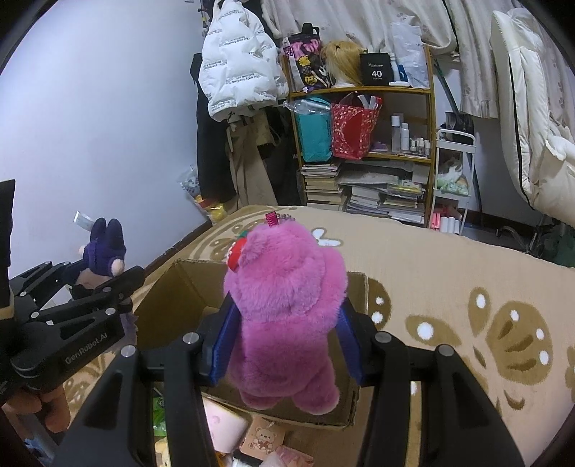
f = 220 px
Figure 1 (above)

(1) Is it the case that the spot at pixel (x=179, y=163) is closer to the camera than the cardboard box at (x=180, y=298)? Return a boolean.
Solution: False
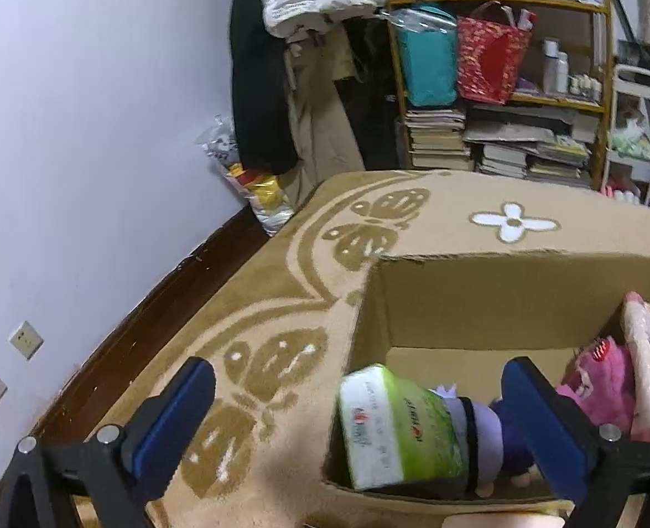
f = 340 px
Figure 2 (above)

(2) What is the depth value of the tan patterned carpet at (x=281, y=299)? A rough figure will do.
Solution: 0.39 m.
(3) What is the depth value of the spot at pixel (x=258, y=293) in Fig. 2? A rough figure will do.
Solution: 0.41 m.
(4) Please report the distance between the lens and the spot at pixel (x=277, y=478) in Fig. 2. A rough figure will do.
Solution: 0.22 m.
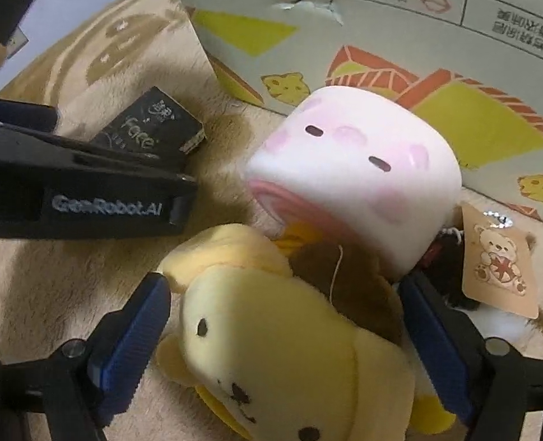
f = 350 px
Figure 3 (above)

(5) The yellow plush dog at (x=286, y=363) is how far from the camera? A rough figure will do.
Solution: 0.09 m.
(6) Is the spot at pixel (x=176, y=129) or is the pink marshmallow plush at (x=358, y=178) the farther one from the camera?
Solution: The spot at pixel (x=176, y=129).
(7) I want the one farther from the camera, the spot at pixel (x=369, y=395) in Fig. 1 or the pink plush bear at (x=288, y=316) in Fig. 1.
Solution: The spot at pixel (x=369, y=395) in Fig. 1.
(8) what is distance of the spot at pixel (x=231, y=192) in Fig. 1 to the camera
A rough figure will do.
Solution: 1.16 m.
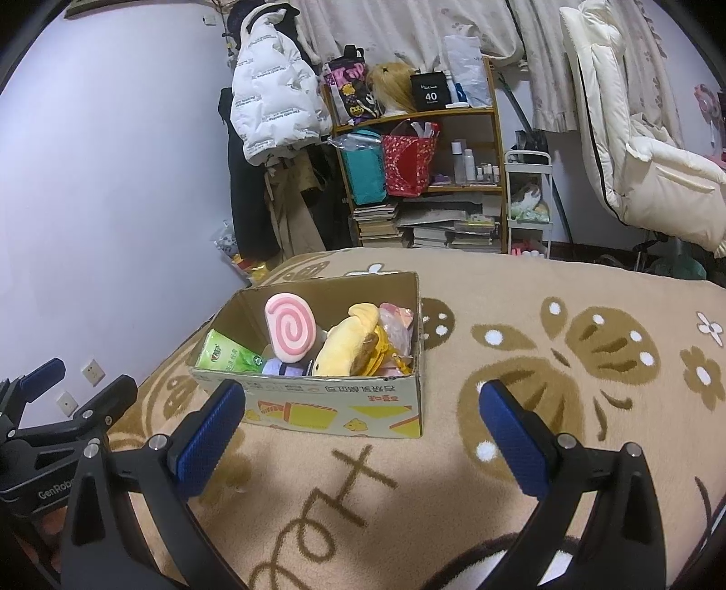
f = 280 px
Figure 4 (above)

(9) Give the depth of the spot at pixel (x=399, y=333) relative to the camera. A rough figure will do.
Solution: 0.29 m.
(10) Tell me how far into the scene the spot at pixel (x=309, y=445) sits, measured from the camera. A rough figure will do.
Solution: 0.28 m.
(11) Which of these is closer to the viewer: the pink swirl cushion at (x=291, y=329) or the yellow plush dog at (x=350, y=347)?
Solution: The yellow plush dog.
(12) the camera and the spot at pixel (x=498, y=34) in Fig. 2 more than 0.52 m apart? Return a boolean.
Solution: True
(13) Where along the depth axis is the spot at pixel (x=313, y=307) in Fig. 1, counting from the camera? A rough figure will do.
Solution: 0.09 m.
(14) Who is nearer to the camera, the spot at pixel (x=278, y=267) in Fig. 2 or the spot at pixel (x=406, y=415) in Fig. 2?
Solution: The spot at pixel (x=406, y=415) in Fig. 2.
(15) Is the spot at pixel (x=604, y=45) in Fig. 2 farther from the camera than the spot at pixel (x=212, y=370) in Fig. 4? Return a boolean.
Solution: True
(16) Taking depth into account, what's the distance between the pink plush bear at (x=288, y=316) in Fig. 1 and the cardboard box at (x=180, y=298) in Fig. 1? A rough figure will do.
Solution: 0.25 m.
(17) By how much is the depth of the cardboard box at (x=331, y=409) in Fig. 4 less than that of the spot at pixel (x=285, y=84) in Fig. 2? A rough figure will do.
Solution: 0.68 m.
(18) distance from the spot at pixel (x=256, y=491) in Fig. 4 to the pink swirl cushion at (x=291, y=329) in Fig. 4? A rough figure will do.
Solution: 0.19 m.
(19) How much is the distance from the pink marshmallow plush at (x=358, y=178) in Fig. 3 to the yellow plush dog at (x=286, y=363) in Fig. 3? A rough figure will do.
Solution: 0.06 m.
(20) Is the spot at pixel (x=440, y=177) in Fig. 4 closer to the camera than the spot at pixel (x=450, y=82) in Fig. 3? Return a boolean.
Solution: False
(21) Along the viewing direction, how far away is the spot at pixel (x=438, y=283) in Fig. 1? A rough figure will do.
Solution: 0.30 m.
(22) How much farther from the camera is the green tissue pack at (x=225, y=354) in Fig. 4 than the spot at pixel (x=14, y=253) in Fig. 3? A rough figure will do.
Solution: 0.10 m.
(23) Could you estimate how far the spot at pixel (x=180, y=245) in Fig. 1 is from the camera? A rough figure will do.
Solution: 1.26 m.
